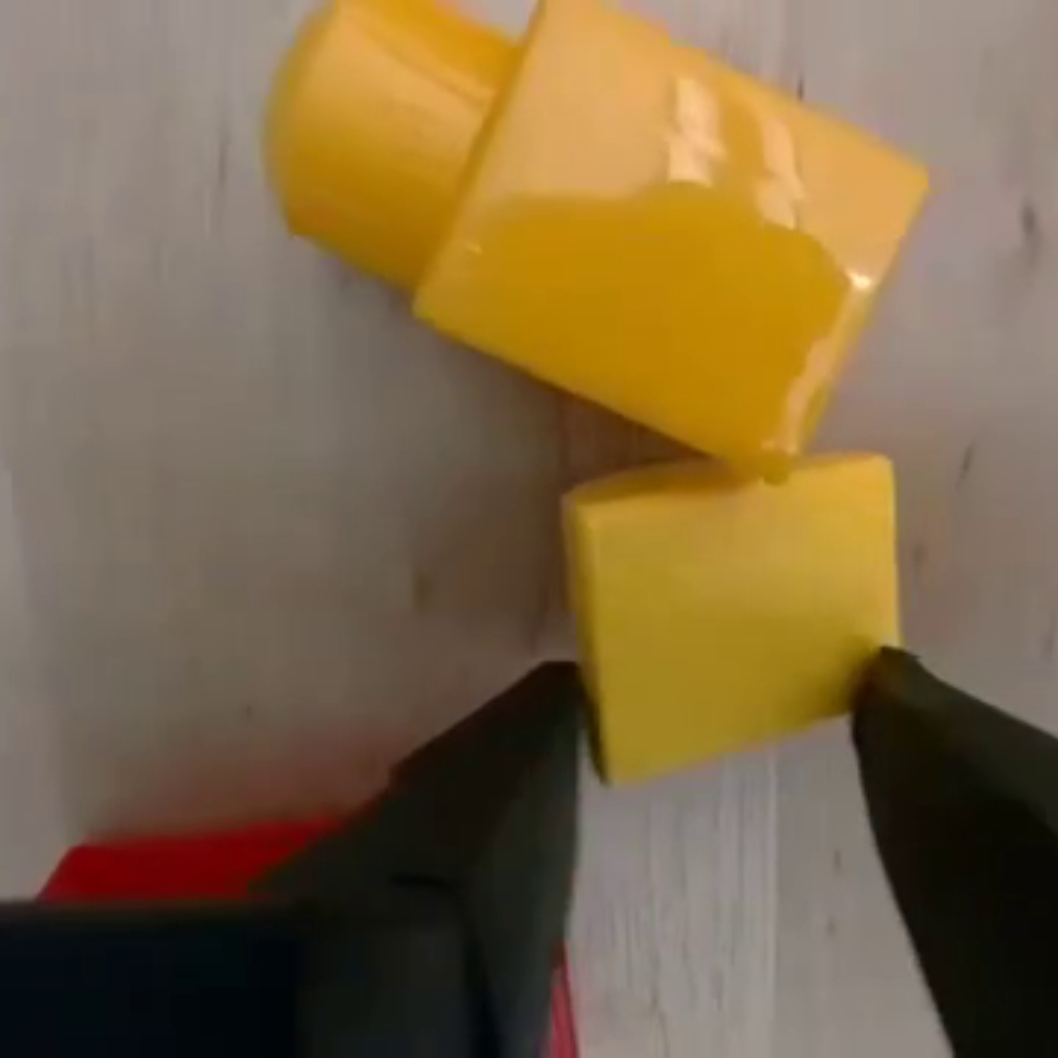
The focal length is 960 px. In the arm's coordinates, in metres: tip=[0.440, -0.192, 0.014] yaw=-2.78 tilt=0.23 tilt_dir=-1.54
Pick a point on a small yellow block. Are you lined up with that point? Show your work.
Small yellow block: pixel (733, 606)
Going straight down, the gripper lands at: (720, 695)
Error right in the picture ≈ -0.001 m
Error up in the picture ≈ 0.012 m
Picture right, in the arm's axes = (cos(yaw), sin(yaw)) = (cos(-2.78), sin(-2.78)) = (-0.935, -0.354)
Picture up, in the arm's axes = (-sin(yaw), cos(yaw)) = (0.354, -0.935)
Move = error right × picture right + error up × picture up = -0.001 × (-0.935, -0.354) + 0.012 × (0.354, -0.935) = (0.005, -0.011) m
Target = tip + move = (0.440, -0.192) + (0.005, -0.011) = (0.445, -0.203) m
Distance to move = √(0.005² + (-0.011)²) = 0.012 m
Lined up (within 0.02 m)? 0.012 < 0.02, so yes
